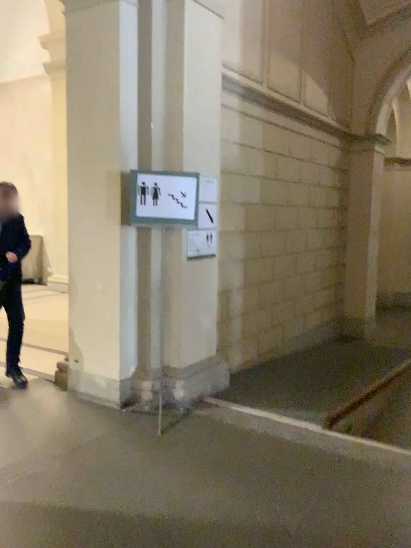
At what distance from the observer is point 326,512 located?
2629mm

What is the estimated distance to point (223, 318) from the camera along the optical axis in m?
4.88

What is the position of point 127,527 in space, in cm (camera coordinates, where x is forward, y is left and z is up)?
(249, 38, -123)

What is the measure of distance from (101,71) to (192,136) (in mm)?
833

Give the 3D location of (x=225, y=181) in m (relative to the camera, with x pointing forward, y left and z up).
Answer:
(4.86, -0.20, 0.88)

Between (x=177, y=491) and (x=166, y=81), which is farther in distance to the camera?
(x=166, y=81)

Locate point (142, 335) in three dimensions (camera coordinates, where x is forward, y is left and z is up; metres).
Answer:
(4.05, 0.50, -0.49)

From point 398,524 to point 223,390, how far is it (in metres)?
2.05

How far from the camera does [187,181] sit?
3714mm

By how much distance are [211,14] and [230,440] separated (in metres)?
3.28

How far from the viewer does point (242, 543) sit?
2388 mm

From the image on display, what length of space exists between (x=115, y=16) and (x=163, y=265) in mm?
1890

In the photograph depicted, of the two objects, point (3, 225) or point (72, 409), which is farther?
point (3, 225)

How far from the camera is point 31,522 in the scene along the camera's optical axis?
2.50 meters

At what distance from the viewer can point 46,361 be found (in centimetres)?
495

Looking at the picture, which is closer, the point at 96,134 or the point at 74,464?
the point at 74,464

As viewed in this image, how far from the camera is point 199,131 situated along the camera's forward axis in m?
4.09

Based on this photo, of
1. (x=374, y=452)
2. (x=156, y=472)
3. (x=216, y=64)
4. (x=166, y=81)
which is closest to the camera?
(x=156, y=472)

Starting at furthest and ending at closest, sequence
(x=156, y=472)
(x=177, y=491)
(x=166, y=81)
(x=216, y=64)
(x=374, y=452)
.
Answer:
(x=216, y=64) → (x=166, y=81) → (x=374, y=452) → (x=156, y=472) → (x=177, y=491)

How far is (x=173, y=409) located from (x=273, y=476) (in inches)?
44.3

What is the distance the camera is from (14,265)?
4246mm

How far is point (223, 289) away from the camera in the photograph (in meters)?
4.86

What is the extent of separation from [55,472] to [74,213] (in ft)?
6.35
